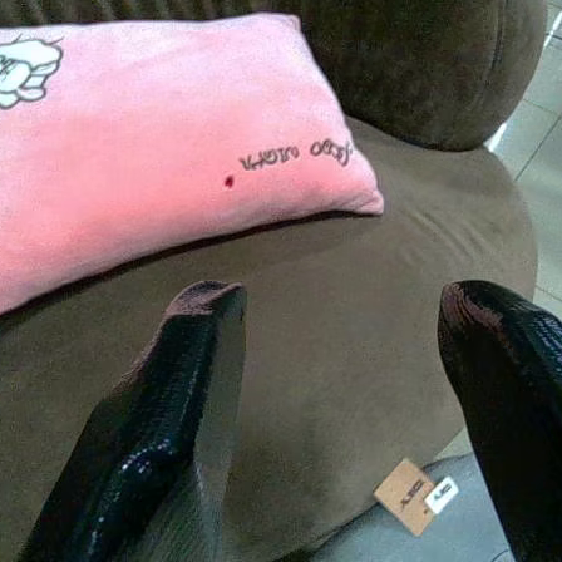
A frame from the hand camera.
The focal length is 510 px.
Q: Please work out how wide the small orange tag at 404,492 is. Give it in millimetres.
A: 49 millimetres
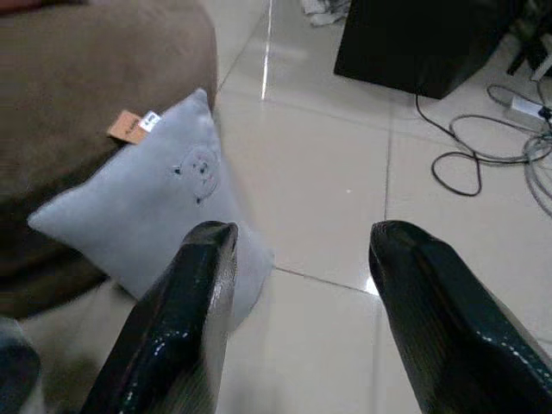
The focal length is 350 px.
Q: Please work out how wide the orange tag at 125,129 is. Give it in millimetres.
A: 47 millimetres
